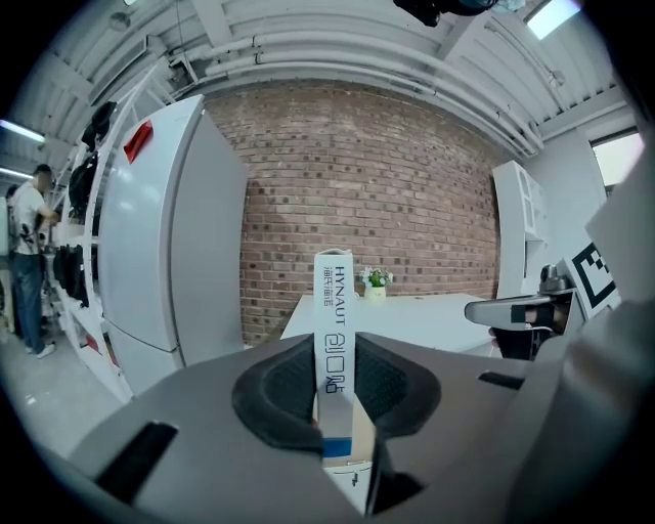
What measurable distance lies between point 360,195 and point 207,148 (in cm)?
82.5

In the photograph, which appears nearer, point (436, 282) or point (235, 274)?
point (235, 274)

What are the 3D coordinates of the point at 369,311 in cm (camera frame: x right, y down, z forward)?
(18.3, 23.8, 67.1)

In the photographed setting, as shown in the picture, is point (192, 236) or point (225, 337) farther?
point (225, 337)

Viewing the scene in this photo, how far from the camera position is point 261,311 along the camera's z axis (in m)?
0.89

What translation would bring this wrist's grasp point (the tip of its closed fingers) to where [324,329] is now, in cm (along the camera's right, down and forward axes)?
(-1.1, -1.2, -2.2)

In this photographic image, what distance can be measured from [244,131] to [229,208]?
0.70 m

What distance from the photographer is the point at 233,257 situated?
0.74 meters

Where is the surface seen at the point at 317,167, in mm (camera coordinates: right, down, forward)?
(-75, -583, 888)

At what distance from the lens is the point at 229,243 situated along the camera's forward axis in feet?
2.26

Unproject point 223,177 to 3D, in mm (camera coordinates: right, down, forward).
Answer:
(-470, -364, 559)

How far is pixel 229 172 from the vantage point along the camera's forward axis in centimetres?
59.7

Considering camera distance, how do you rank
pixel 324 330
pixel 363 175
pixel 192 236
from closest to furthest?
pixel 324 330 → pixel 192 236 → pixel 363 175

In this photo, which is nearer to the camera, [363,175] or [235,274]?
[235,274]

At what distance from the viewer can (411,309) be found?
0.69 meters

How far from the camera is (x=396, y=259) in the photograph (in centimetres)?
95.4

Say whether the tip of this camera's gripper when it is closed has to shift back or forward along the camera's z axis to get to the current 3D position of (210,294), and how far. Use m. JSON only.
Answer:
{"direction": "forward", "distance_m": 0.429}

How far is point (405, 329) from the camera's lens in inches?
19.40

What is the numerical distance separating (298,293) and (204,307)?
51.3cm

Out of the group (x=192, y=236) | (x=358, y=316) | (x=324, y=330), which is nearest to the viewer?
(x=324, y=330)

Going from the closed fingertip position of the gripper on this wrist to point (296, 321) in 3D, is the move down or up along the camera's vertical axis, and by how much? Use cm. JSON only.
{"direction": "down", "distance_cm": 17.2}

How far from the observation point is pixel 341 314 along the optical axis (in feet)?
0.29

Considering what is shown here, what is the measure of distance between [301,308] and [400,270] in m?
0.68

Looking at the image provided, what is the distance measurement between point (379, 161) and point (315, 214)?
0.58 m

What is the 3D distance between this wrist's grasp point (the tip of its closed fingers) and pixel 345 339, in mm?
24

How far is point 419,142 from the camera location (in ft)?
3.08

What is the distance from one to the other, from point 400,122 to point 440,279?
1270mm
